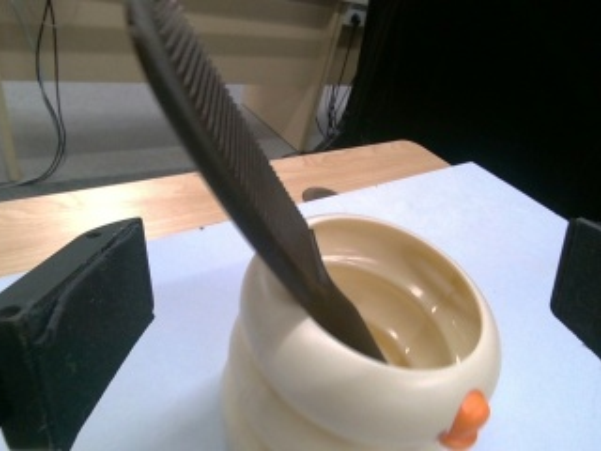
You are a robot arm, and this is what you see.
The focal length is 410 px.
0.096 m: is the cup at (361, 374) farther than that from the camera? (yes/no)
Yes
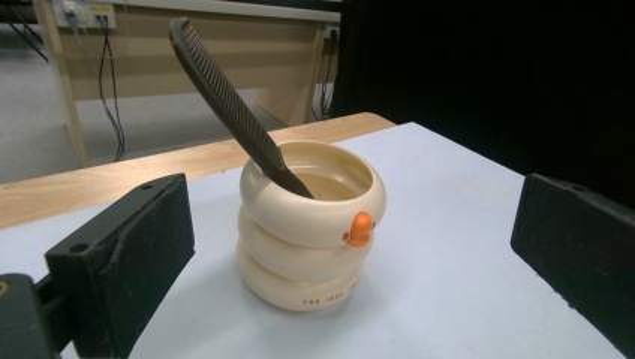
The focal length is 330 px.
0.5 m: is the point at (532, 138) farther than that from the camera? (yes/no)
Yes
